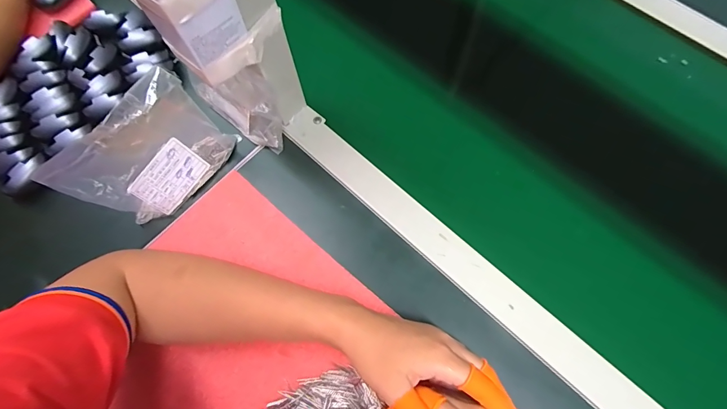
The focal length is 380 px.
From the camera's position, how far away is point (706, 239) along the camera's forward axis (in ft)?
1.657

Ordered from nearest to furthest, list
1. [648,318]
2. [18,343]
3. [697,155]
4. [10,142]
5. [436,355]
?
[18,343], [436,355], [10,142], [697,155], [648,318]

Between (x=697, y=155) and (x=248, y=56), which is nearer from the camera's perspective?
(x=248, y=56)

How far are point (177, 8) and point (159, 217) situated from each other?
246 mm

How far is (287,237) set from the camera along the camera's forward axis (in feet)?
1.307

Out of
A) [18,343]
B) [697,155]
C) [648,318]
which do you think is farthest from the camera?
[648,318]

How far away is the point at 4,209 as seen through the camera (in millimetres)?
562

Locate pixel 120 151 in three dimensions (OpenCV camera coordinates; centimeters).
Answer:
(-22.9, -5.0, 35.5)

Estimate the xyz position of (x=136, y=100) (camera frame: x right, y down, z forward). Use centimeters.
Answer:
(-20.1, -9.2, 33.4)

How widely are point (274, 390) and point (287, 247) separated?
0.444 feet

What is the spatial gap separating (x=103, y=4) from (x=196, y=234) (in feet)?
1.149

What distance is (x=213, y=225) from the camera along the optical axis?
401mm

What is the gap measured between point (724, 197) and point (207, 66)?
62.8 centimetres

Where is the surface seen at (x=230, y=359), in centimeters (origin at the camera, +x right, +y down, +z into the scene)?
(-12.7, 14.9, 36.0)

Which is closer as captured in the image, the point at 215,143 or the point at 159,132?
the point at 159,132

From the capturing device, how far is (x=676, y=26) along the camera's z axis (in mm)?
463

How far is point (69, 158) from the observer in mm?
325

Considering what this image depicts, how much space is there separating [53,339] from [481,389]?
11.41 inches

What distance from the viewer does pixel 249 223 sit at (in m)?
0.402

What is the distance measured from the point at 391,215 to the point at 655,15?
0.423m

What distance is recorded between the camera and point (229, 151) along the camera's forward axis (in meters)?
0.432

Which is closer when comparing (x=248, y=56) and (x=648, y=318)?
(x=248, y=56)

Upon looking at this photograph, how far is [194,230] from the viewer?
0.400m
